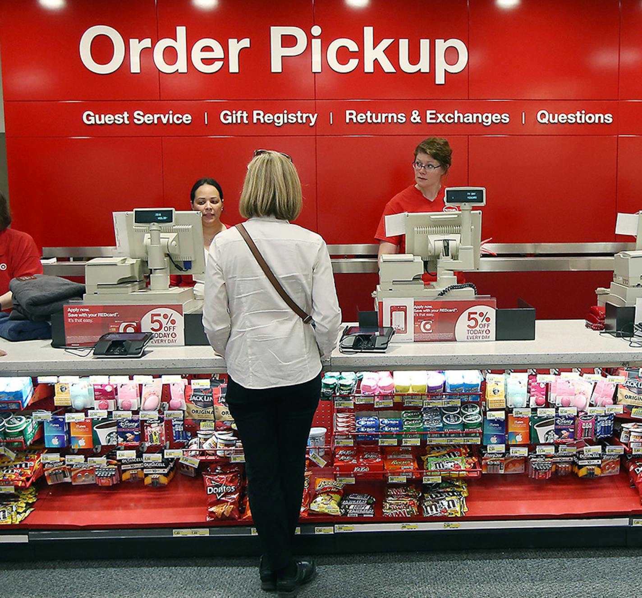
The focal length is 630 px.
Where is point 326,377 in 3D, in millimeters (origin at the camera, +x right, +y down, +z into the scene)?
(26, 357, 2896)

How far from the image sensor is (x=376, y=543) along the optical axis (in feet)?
9.34

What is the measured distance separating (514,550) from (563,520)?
0.86 ft

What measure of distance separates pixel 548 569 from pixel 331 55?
3.67 meters

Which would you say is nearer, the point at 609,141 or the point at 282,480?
the point at 282,480

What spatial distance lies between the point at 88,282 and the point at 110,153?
219 centimetres

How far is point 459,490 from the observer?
2891mm

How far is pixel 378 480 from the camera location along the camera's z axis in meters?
3.01

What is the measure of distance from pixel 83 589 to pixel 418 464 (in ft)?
5.04

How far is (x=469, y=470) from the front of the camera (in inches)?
112

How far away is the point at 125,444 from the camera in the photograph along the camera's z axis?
2.87m

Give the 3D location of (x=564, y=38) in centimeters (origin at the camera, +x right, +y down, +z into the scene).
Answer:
(184, -196, 477)

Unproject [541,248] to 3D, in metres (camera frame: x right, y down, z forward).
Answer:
(1.72, -0.40, 4.95)

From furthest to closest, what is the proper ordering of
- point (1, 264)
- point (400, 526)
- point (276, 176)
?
1. point (1, 264)
2. point (400, 526)
3. point (276, 176)

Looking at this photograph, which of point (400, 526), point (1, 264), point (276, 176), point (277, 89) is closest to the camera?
point (276, 176)

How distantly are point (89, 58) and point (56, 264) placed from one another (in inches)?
60.7

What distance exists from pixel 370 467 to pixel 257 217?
49.7 inches

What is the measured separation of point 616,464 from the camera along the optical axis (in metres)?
2.99

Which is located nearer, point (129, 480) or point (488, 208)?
point (129, 480)

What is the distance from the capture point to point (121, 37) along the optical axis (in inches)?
183

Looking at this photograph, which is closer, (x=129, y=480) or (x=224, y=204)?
(x=129, y=480)

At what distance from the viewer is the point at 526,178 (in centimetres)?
490

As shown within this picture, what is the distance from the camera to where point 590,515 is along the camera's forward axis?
2.82 m
